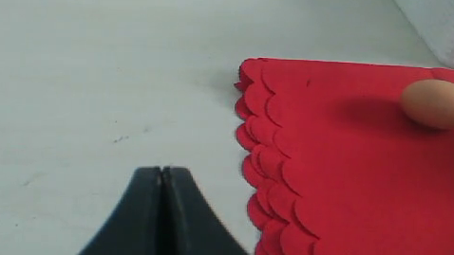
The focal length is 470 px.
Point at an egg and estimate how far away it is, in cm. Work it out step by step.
Location: (433, 102)
Endpoints: (433, 80), (433, 127)
Apparent size = 127 - 80 = 47 px
Real size ~ 3.9 cm
Distance = focal length * real size / apparent size = 470 * 3.9 / 47 = 39.0 cm
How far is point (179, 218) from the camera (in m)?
0.089
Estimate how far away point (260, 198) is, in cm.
33.1
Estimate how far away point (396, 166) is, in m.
0.362
